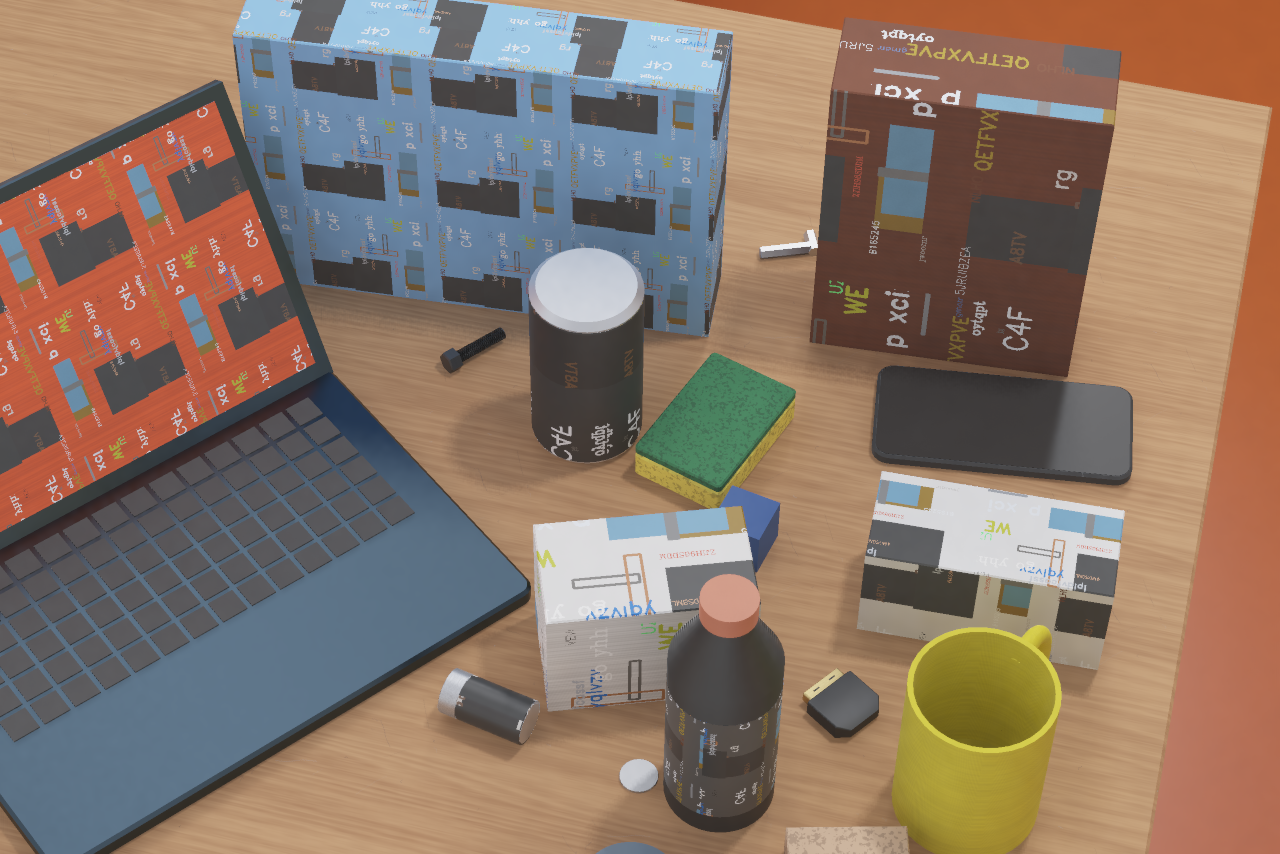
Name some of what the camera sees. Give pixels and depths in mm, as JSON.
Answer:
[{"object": "coin", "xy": [638, 776], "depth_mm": 1545}, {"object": "laptop", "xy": [191, 493], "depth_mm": 1658}]

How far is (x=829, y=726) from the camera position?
156.2 cm

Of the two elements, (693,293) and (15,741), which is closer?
(15,741)

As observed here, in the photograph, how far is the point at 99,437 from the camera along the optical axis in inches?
64.86

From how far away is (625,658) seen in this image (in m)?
1.54

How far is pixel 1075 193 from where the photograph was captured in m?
1.62

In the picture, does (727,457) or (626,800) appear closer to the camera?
(626,800)

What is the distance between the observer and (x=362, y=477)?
1.67 metres

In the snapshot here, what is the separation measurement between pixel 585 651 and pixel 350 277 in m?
0.35

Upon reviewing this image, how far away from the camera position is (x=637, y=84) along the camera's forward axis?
5.285 ft

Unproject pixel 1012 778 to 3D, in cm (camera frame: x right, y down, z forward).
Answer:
(19.0, 18.0, 146.1)

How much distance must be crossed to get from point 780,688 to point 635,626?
0.10m

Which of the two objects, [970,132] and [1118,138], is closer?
[970,132]

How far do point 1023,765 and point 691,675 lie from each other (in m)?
0.18

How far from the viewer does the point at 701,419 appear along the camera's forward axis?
5.519 ft

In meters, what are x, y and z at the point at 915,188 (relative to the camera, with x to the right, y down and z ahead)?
(0.158, -0.137, 1.644)

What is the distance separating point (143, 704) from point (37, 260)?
0.26 metres

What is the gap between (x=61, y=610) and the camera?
1.60 m
